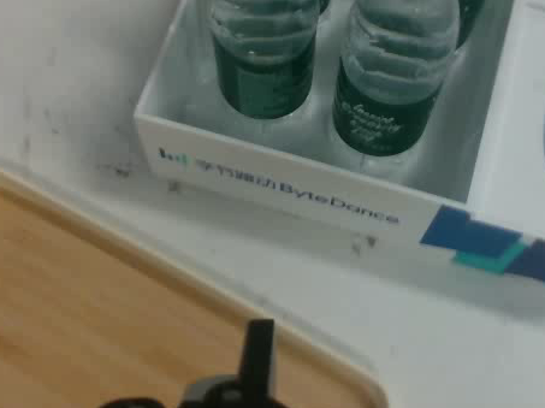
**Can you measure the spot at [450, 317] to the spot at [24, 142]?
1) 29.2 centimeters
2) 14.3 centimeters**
1

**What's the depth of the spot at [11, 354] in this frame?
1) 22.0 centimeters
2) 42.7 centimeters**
2

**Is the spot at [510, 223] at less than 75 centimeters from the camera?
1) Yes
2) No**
1

